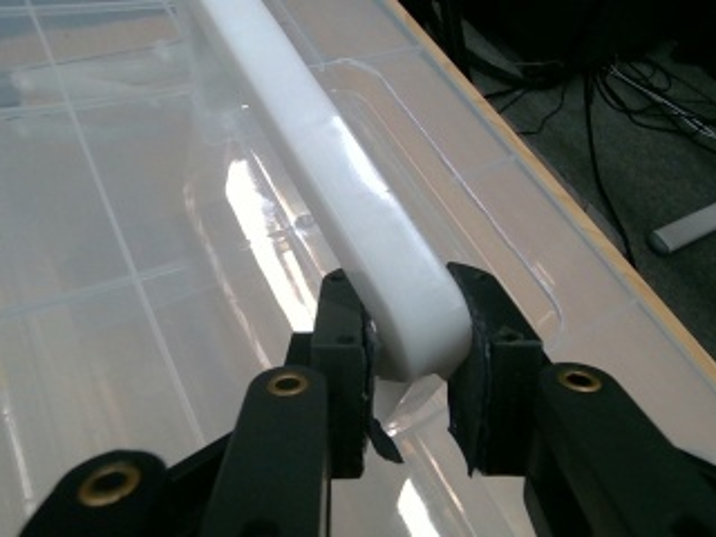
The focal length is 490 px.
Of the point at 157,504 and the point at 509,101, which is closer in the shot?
the point at 157,504

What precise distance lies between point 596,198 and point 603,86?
1.638 ft

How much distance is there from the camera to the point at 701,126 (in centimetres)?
156.5

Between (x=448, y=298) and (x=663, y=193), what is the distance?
158.9 cm

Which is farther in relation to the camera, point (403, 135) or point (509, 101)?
point (509, 101)

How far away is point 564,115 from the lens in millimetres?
1506

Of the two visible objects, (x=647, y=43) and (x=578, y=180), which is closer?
(x=578, y=180)

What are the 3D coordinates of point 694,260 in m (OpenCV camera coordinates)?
(0.907, -0.021, 1.286)

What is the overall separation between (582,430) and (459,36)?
1.469 metres

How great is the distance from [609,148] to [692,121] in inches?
14.74

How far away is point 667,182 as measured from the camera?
1.419m

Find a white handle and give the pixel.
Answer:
[321,157]

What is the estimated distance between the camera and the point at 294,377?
0.071 meters

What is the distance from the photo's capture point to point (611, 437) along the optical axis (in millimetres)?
58

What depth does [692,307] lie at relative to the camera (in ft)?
3.971

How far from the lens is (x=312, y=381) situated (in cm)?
7.0

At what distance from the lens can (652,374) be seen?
0.304 metres

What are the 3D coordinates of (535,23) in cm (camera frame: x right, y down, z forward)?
(54.0, -74.4, 145.9)
